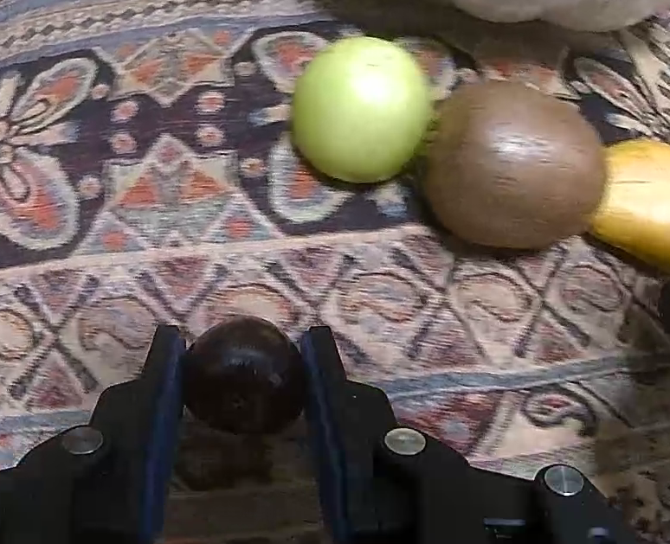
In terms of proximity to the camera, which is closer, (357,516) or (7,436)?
(357,516)

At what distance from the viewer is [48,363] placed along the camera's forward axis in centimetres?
14.2

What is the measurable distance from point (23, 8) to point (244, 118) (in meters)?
0.130

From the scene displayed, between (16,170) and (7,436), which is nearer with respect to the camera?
(7,436)

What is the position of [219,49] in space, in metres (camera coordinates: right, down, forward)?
(-0.045, -0.089, 0.196)

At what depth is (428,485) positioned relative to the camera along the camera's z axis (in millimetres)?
73

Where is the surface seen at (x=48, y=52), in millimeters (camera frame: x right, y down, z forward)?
(-120, -92, 188)

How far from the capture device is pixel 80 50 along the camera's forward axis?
0.190m

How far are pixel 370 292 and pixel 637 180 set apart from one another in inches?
4.11

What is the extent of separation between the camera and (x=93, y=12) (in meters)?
0.199

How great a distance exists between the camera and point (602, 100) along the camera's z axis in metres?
0.212

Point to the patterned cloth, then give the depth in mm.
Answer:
[41, 35], 191 mm

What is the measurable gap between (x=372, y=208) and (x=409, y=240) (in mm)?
16

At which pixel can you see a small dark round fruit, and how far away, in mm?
[243,384], 103 mm

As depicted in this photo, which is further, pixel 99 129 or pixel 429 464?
pixel 99 129

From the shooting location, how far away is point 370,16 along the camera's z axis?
0.707 ft

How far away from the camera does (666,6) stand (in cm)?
17.4

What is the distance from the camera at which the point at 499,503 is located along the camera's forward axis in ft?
0.245

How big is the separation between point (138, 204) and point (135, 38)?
0.083m
